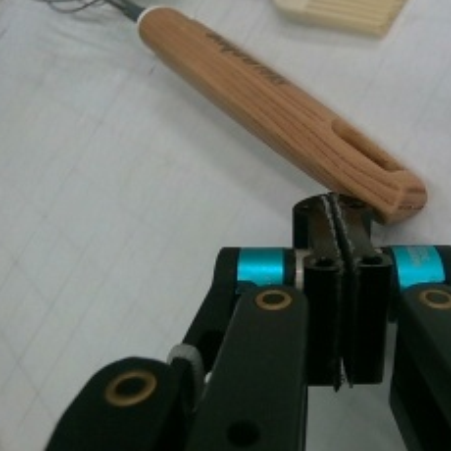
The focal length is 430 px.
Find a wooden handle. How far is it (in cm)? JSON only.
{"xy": [279, 112], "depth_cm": 12.0}
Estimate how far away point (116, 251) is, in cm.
15.3
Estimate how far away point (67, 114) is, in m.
0.208
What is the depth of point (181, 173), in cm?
15.0
